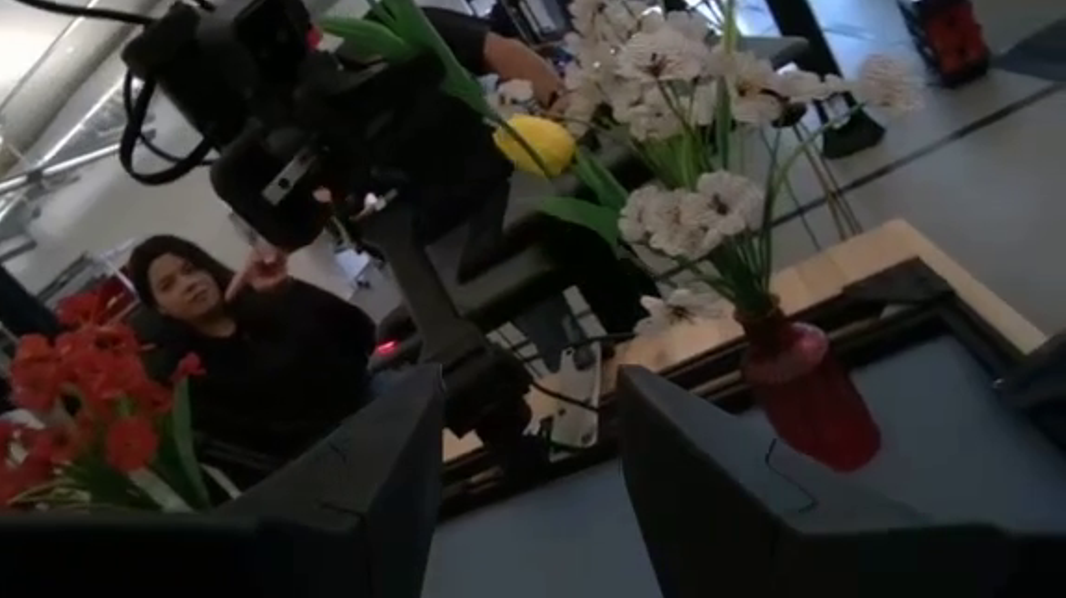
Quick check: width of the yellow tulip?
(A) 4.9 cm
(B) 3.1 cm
(B) 3.1 cm
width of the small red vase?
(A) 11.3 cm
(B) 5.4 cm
(B) 5.4 cm
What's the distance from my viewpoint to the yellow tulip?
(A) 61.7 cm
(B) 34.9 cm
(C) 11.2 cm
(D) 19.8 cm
(B) 34.9 cm
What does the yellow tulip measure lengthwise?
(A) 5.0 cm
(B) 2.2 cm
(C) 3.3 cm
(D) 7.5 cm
(A) 5.0 cm
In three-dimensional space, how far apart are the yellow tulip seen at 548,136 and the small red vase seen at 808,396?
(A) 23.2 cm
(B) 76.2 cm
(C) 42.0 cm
(A) 23.2 cm
